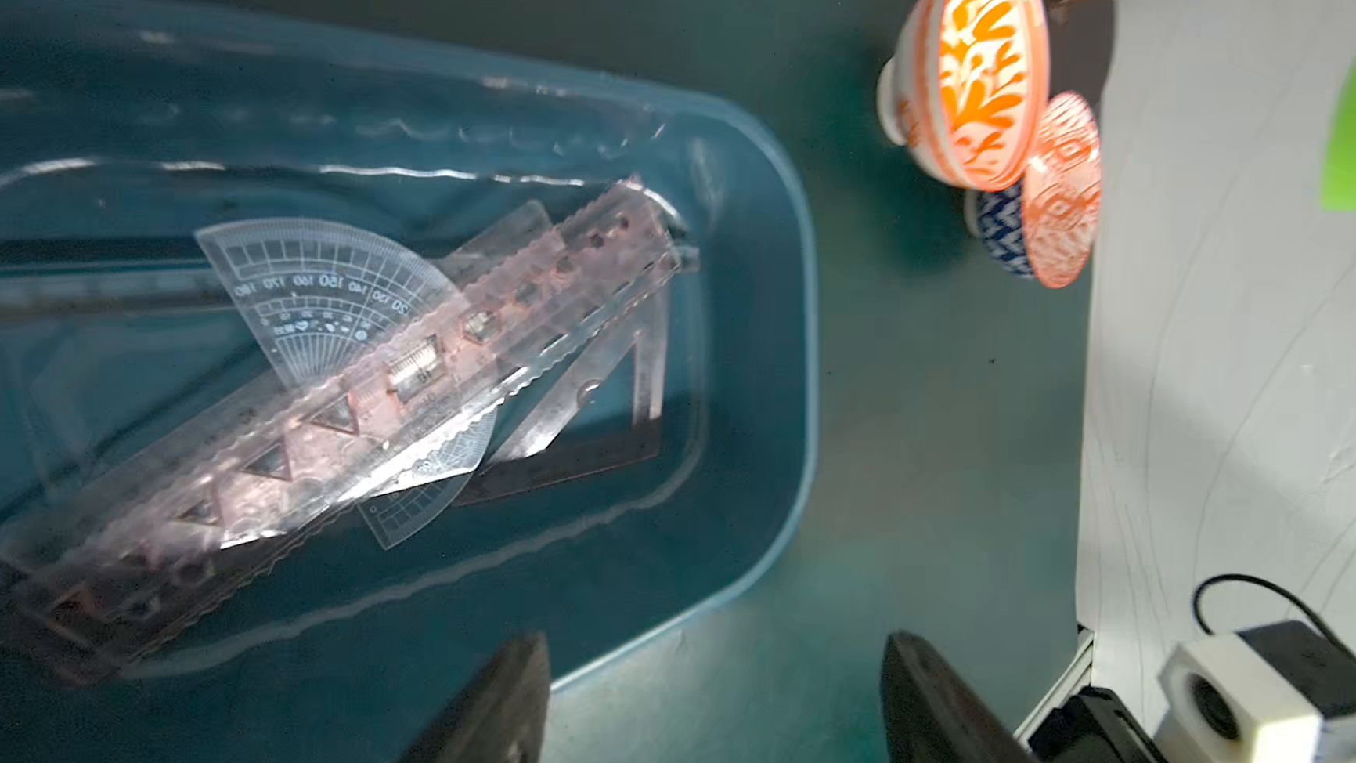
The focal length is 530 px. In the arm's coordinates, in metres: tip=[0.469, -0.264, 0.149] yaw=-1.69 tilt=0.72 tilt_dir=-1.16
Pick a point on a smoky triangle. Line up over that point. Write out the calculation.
Smoky triangle: at (574, 449)
Where the gripper would land: (507, 474)
Gap right in the image ≈ 0.027 m
Gap up in the image ≈ 0.005 m
Image right, in the arm's axes = (cos(yaw), sin(yaw)) = (cos(-1.69), sin(-1.69)) = (-0.119, -0.993)
Image up, in the arm's axes = (-sin(yaw), cos(yaw)) = (0.993, -0.119)
Move = gap right × image right + gap up × image up = 0.027 × (-0.119, -0.993) + 0.005 × (0.993, -0.119) = (0.002, -0.027) m
Goal = tip + move = (0.469, -0.264) + (0.002, -0.027) = (0.471, -0.291) m
Length of the move = √(0.002² + (-0.027)²) = 0.027 m
Lined up to begin with (within 0.02 m)? 0.027 ≥ 0.02, so no
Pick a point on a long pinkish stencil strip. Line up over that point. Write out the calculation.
Long pinkish stencil strip: at (380, 392)
Where the gripper would land: (507, 474)
Gap right in the image ≈ -0.039 m
Gap up in the image ≈ 0.035 m
Image right, in the arm's axes = (cos(yaw), sin(yaw)) = (cos(-1.69), sin(-1.69)) = (-0.119, -0.993)
Image up, in the arm's axes = (-sin(yaw), cos(yaw)) = (0.993, -0.119)
Move = gap right × image right + gap up × image up = -0.039 × (-0.119, -0.993) + 0.035 × (0.993, -0.119) = (0.039, 0.035) m
Goal = tip + move = (0.469, -0.264) + (0.039, 0.035) = (0.508, -0.229) m
Length of the move = √(0.039² + 0.035²) = 0.052 m
Lined up to begin with (within 0.02 m)? 0.052 ≥ 0.02, so no
